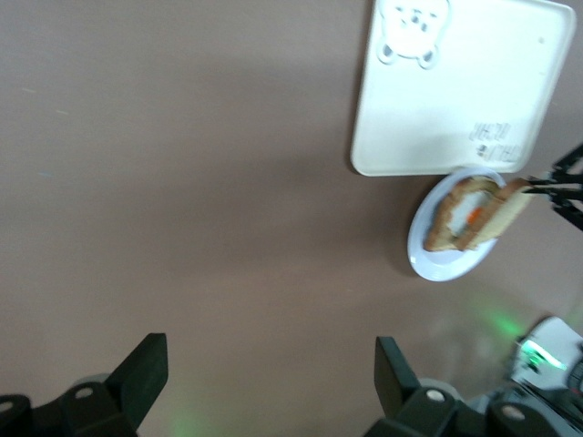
> how far away is the spot at x=333, y=221 from the camera in this shot
Give it in centimeters.
That's 54.9 cm.
> how far away is the spot at x=451, y=151 from the camera in this shot
Give it in centimeters.
That's 58.2 cm.
> how far away is the spot at x=373, y=137 from the camera in this shot
Give it in centimeters.
That's 51.4 cm.
> how far away is the spot at x=255, y=24 from the camera in this shot
Give it in centimeters.
That's 39.8 cm.
